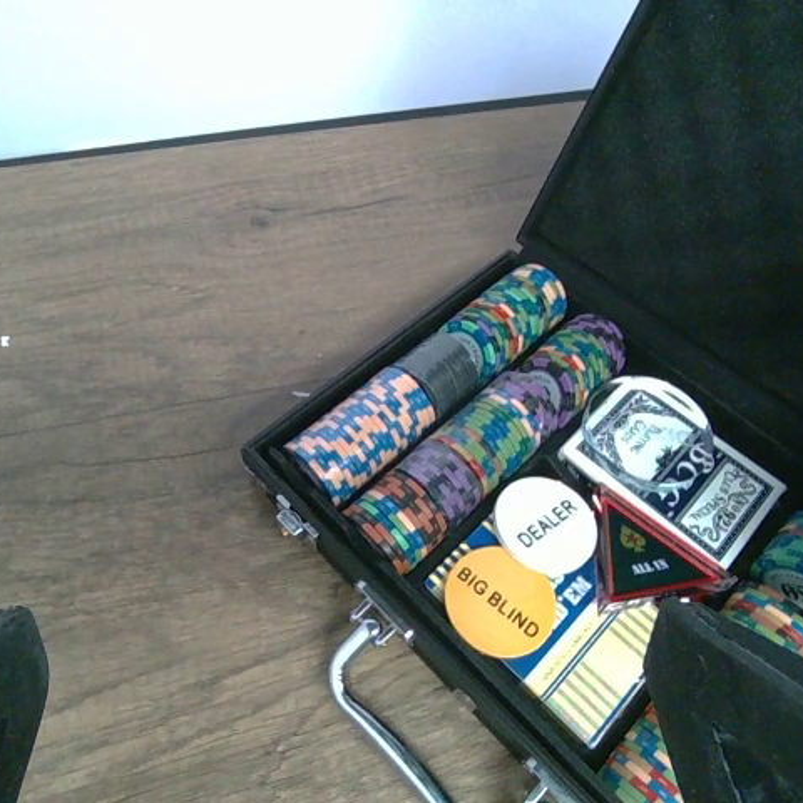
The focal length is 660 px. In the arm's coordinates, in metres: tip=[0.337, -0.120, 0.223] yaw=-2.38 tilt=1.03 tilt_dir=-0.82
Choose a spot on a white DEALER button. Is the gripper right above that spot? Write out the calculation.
White DEALER button: pixel (546, 526)
Where the gripper would land: (335, 777)
Error right in the picture ≈ 0.093 m
Error up in the picture ≈ 0.095 m
Picture right, in the arm's axes = (cos(yaw), sin(yaw)) = (cos(-2.38), sin(-2.38)) = (-0.724, -0.690)
Picture up, in the arm's axes = (-sin(yaw), cos(yaw)) = (0.690, -0.724)
Move = error right * picture right + error up * picture up = 0.093 * (-0.724, -0.690) + 0.095 * (0.690, -0.724) = (-0.002, -0.133) m
Goal = tip + move = (0.337, -0.120) + (-0.002, -0.133) = (0.335, -0.253) m
Distance to move = sqrt((-0.002)^2 + (-0.133)^2) = 0.133 m
Lined up (within 0.02 m)? 0.133 >= 0.02, so no
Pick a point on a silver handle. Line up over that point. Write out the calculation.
Silver handle: pixel (372, 634)
Where the gripper would land: (335, 777)
Error right in the picture ≈ 0.016 m
Error up in the picture ≈ 0.055 m
Picture right, in the arm's axes = (cos(yaw), sin(yaw)) = (cos(-2.38), sin(-2.38)) = (-0.724, -0.690)
Picture up, in the arm's axes = (-sin(yaw), cos(yaw)) = (0.690, -0.724)
Move = error right * picture right + error up * picture up = 0.016 * (-0.724, -0.690) + 0.055 * (0.690, -0.724) = (0.026, -0.051) m
Goal = tip + move = (0.337, -0.120) + (0.026, -0.051) = (0.363, -0.171) m
Distance to move = sqrt(0.026^2 + (-0.051)^2) = 0.057 m
Lined up before the move (within 0.02 m)? 0.057 >= 0.02, so no
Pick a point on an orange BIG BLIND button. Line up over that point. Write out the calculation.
Orange BIG BLIND button: pixel (501, 603)
Where the gripper would land: (335, 777)
Error right in the picture ≈ 0.069 m
Error up in the picture ≈ 0.062 m
Picture right, in the arm's axes = (cos(yaw), sin(yaw)) = (cos(-2.38), sin(-2.38)) = (-0.724, -0.690)
Picture up, in the arm's axes = (-sin(yaw), cos(yaw)) = (0.690, -0.724)
Move = error right * picture right + error up * picture up = 0.069 * (-0.724, -0.690) + 0.062 * (0.690, -0.724) = (-0.007, -0.092) m
Goal = tip + move = (0.337, -0.120) + (-0.007, -0.092) = (0.330, -0.212) m
Distance to move = sqrt((-0.007)^2 + (-0.092)^2) = 0.092 m
Lined up before the move (within 0.02 m)? 0.092 >= 0.02, so no
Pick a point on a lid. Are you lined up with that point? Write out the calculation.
Lid: pixel (706, 193)
Where the gripper would land: (335, 777)
Error right in the picture ≈ 0.179 m
Error up in the picture ≈ 0.238 m
Picture right, in the arm's axes = (cos(yaw), sin(yaw)) = (cos(-2.38), sin(-2.38)) = (-0.724, -0.690)
Picture up, in the arm's axes = (-sin(yaw), cos(yaw)) = (0.690, -0.724)
Move = error right * picture right + error up * picture up = 0.179 * (-0.724, -0.690) + 0.238 * (0.690, -0.724) = (0.035, -0.296) m
Goal = tip + move = (0.337, -0.120) + (0.035, -0.296) = (0.372, -0.416) m
Distance to move = sqrt(0.035^2 + (-0.296)^2) = 0.298 m
Lined up (within 0.02 m)? 0.298 >= 0.02, so no
